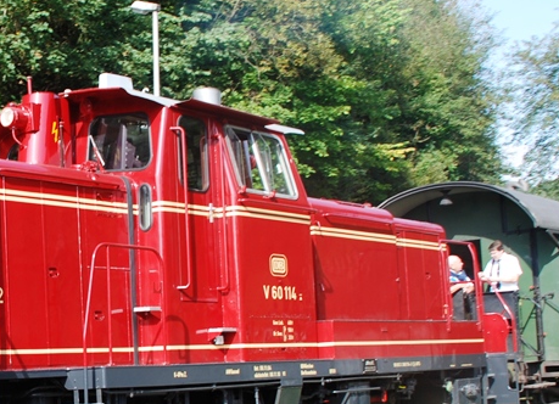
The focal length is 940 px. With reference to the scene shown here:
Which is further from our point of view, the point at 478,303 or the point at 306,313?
the point at 478,303

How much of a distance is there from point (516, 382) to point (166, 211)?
6.39 meters

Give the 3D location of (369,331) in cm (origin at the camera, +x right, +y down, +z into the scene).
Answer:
(98, 141, 1022)

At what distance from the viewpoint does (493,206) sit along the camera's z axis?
48.7ft

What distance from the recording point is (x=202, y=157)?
28.4ft

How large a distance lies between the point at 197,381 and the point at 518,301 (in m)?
7.19

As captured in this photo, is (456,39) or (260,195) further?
(456,39)

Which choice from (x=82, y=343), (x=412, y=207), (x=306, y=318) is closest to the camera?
(x=82, y=343)

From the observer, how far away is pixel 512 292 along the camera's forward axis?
13.7 metres

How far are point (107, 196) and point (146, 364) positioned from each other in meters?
1.49

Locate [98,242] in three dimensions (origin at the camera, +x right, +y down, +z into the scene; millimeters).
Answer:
(-1561, 349, 7979)

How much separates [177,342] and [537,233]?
7.87m

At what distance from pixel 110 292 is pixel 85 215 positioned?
2.25 feet

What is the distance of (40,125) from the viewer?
8.41m

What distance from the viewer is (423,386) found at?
11.7 meters

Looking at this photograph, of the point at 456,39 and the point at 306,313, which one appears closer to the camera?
the point at 306,313

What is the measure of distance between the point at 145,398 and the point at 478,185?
7.94m

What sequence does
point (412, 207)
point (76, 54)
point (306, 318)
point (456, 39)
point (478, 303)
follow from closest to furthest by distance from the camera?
point (306, 318) < point (478, 303) < point (412, 207) < point (76, 54) < point (456, 39)

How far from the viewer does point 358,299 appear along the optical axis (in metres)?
10.5

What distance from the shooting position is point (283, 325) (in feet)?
29.9

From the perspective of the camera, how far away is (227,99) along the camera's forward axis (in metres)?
21.0

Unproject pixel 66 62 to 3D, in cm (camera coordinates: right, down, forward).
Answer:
(-426, -279, 1864)

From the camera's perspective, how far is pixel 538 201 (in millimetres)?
14569
